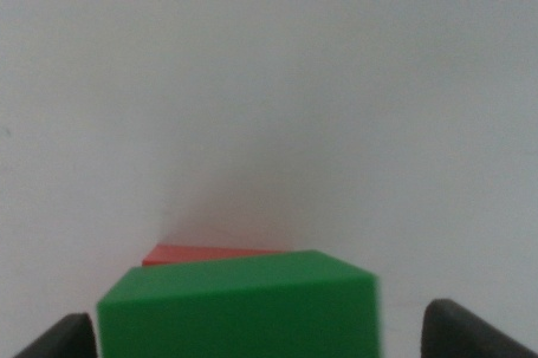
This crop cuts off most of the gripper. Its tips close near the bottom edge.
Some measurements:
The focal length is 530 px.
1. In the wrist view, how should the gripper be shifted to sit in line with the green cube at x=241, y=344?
0.5 centimetres left and 0.9 centimetres up.
